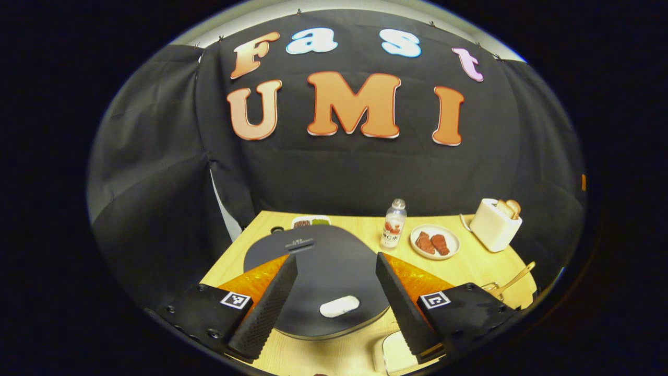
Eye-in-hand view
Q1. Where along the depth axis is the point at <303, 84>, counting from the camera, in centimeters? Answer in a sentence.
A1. The camera sees the point at <303, 84> at a depth of 51.5 centimeters.

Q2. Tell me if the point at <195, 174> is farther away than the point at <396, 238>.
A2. yep

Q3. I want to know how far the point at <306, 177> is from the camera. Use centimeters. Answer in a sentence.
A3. The distance from the camera to the point at <306, 177> is 68.8 centimeters.

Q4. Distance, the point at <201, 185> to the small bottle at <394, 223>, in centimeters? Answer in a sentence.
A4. Between the point at <201, 185> and the small bottle at <394, 223>, the distance is 93.2 centimeters.

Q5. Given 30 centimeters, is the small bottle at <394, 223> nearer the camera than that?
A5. nope

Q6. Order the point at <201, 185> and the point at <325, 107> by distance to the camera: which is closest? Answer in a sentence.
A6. Checking the point at <201, 185> against the point at <325, 107>, the one with less depth is the point at <325, 107>.

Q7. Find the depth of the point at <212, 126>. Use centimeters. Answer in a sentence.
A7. In this image, the depth of the point at <212, 126> is roughly 65.7 centimeters.

